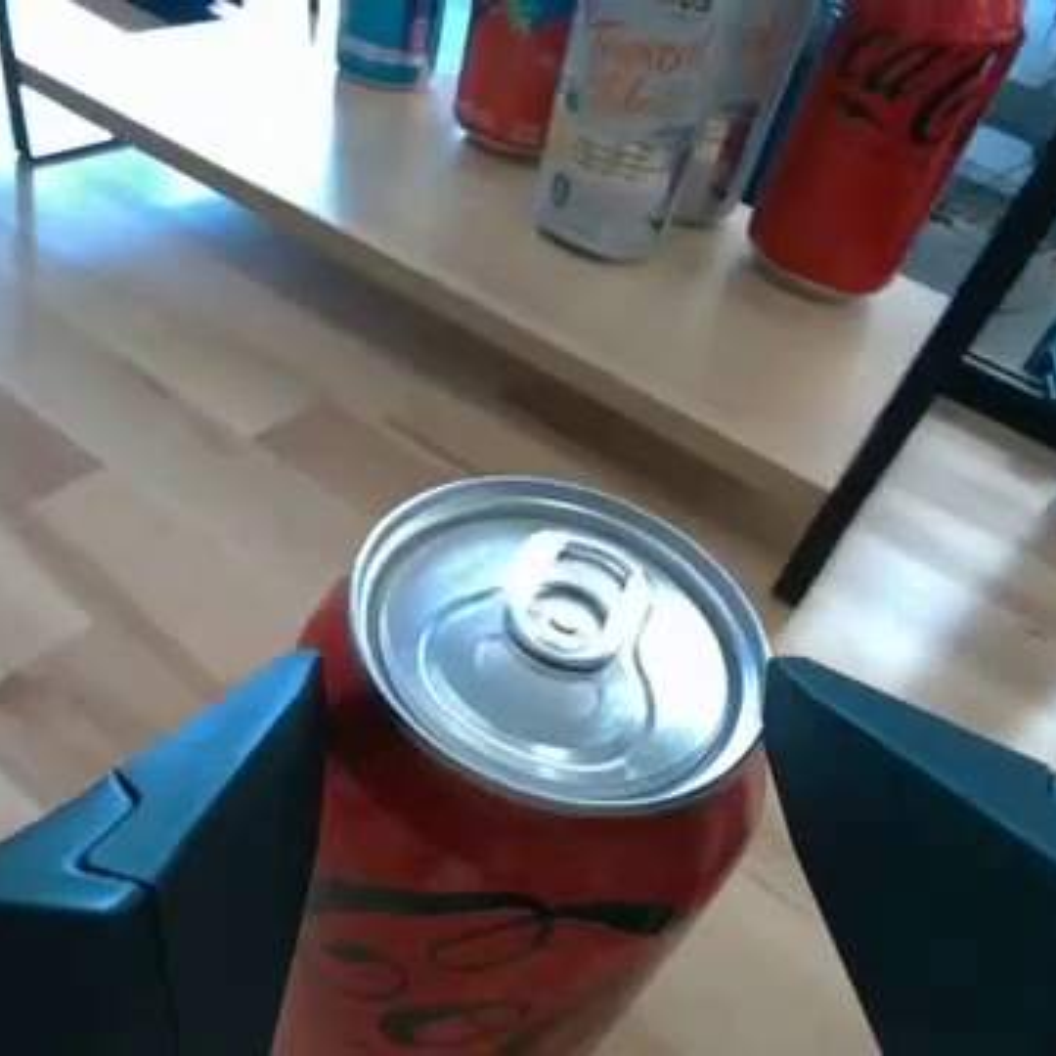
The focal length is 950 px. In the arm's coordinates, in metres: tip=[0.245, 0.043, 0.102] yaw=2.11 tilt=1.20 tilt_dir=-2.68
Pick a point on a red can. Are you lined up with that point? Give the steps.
Red can: at (535, 770)
Where the gripper would land if it went straight down: (570, 693)
Gap right in the image ~ -0.006 m
Gap up in the image ~ -0.014 m
Image right, in the arm's axes = (cos(yaw), sin(yaw)) = (cos(2.11), sin(2.11)) = (-0.513, 0.858)
Image up, in the arm's axes = (-sin(yaw), cos(yaw)) = (-0.858, -0.513)
Move = gap right * image right + gap up * image up = -0.006 * (-0.513, 0.858) + (-0.014) * (-0.858, -0.513) = (0.015, 0.002) m
Target = tip + move = (0.245, 0.043) + (0.015, 0.002) = (0.260, 0.045) m
Length of the move = sqrt(0.015**2 + 0.002**2) = 0.015 m
Lined up (within 0.02 m)? 0.015 < 0.02, so yes
